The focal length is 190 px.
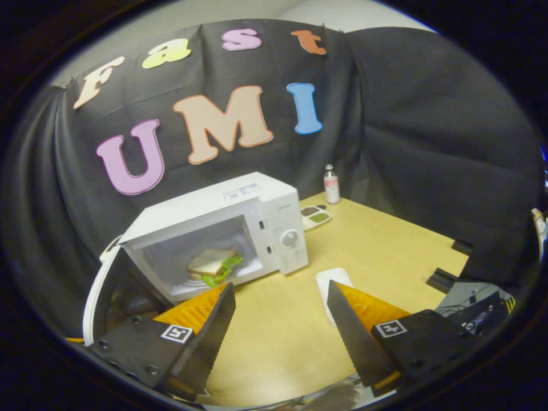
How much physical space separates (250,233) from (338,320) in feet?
1.07

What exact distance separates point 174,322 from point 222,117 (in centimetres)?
73.4

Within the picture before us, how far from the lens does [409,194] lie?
0.85m

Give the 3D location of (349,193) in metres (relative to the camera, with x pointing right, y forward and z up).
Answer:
(0.461, 1.052, 0.083)

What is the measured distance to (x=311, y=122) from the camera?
0.78 meters

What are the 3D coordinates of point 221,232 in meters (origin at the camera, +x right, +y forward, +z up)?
(-0.192, 0.641, -0.111)

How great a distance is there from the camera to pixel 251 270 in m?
0.45

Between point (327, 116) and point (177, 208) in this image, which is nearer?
point (177, 208)

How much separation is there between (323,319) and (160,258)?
0.49 meters

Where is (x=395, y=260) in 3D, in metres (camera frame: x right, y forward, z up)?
(0.333, 0.403, -0.167)

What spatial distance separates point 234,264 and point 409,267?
18.46 inches

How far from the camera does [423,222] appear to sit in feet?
2.70

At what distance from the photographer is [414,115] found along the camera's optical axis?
0.61 m

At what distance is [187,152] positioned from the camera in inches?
24.71

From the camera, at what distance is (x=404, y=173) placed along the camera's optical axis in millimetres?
829

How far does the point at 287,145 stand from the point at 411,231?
2.087 ft

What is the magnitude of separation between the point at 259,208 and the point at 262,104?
55.5 centimetres

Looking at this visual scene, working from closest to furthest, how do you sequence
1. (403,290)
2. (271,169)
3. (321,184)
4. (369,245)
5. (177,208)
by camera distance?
1. (403,290)
2. (177,208)
3. (369,245)
4. (271,169)
5. (321,184)

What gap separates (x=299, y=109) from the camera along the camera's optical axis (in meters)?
0.73

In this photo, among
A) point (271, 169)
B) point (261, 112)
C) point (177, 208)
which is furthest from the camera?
point (271, 169)

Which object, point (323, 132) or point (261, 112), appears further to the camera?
point (323, 132)

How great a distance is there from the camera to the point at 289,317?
328mm
